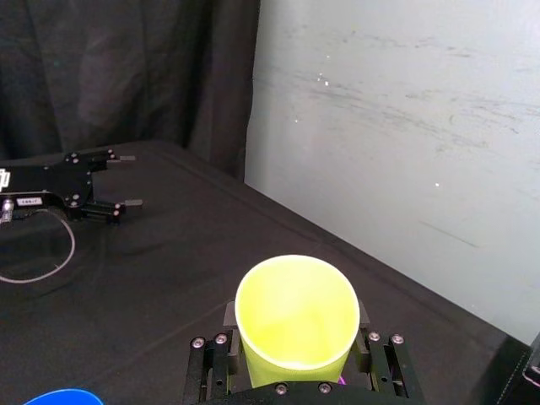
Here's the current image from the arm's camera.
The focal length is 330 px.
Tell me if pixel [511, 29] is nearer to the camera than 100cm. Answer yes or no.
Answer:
Yes
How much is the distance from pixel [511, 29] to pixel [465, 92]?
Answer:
Around 10.3cm
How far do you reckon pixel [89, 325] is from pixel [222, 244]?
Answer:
Around 19.9cm
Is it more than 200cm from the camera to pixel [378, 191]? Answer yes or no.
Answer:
No
